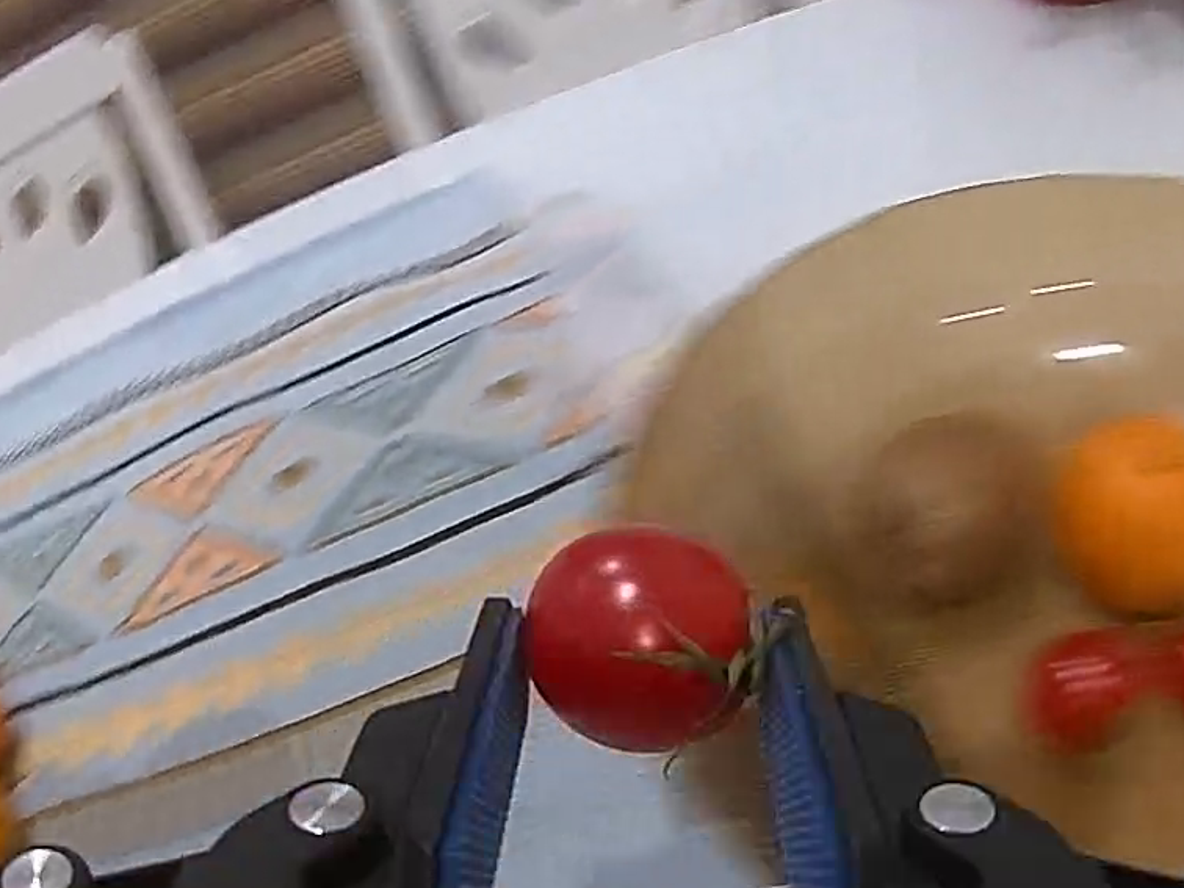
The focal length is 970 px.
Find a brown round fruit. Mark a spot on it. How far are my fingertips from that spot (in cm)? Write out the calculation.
Where the fingertips would meet: pixel (644, 655), depth: about 12.9 cm
Brown round fruit: pixel (943, 503), depth: about 26.1 cm
Forward = object depth - fingertip depth = 26.1 - 12.9 = 13.2 cm
Right of the fingertips: about 8.5 cm
Down from the fingertips: about -0.4 cm
Distance = sqrt(forward^2 + right^2 + down^2) = sqrt(13.2^2 + 8.5^2 + (-0.4)^2) = 15.7 cm
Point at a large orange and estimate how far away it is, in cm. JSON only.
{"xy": [1151, 511], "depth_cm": 23.2}
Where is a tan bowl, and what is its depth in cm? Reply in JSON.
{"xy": [1056, 306], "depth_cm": 31.8}
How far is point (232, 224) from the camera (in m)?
1.867
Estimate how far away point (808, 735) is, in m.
0.092
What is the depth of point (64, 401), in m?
0.522
